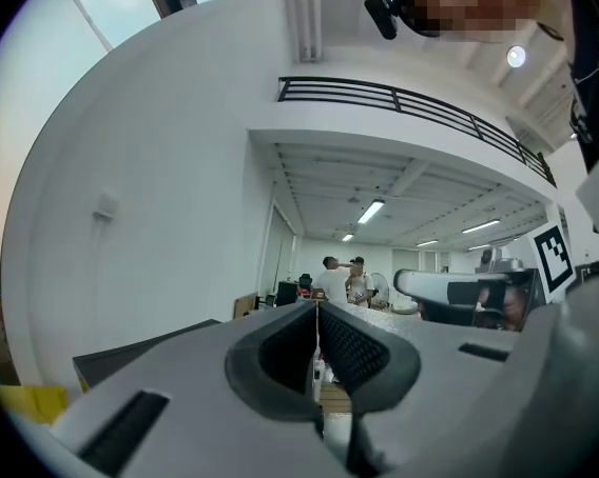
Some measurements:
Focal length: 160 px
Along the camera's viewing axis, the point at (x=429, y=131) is 1.11m out.
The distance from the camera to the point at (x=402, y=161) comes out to 1.65m.
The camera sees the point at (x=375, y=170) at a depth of 1.95m.
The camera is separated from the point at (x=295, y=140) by 1.40m.
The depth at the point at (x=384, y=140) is 1.18m.
